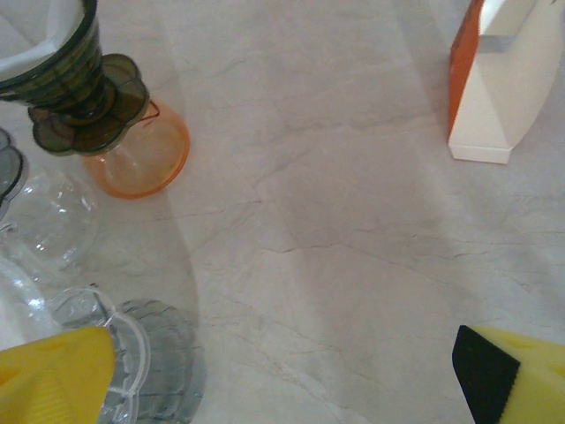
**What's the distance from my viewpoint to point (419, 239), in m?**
~0.289 m

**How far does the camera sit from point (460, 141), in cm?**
~31.3 cm

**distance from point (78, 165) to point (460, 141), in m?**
~0.379 m

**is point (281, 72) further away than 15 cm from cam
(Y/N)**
Y

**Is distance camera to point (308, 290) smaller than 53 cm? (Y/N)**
Y

